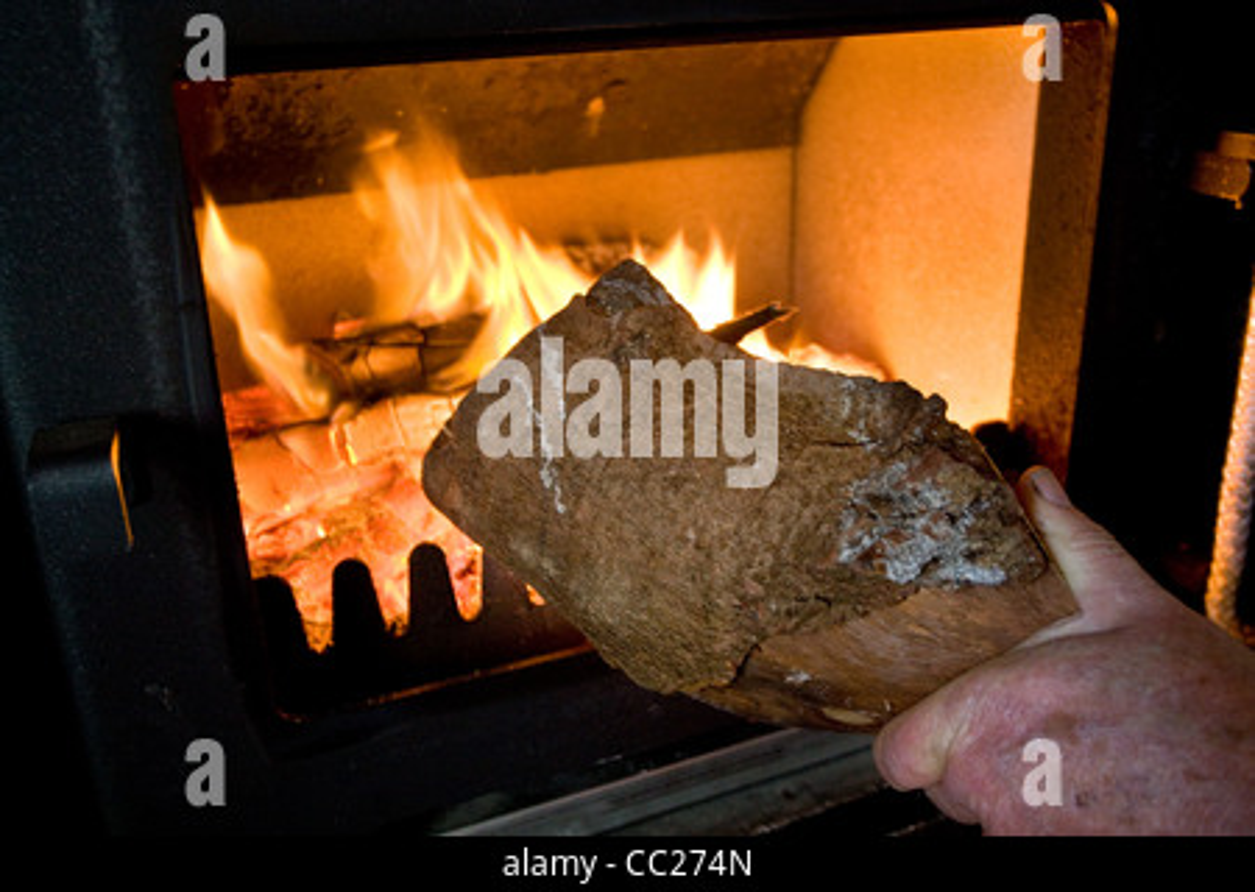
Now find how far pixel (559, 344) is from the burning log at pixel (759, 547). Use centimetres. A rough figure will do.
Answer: 11 cm
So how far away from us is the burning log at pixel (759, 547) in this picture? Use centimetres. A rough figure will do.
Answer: 63 cm
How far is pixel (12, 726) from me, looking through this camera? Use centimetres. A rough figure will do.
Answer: 78 cm
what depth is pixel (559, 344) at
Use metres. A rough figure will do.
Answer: 0.66 m
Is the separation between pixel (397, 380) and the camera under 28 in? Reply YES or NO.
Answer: NO
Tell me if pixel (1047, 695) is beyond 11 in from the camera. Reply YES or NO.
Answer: YES
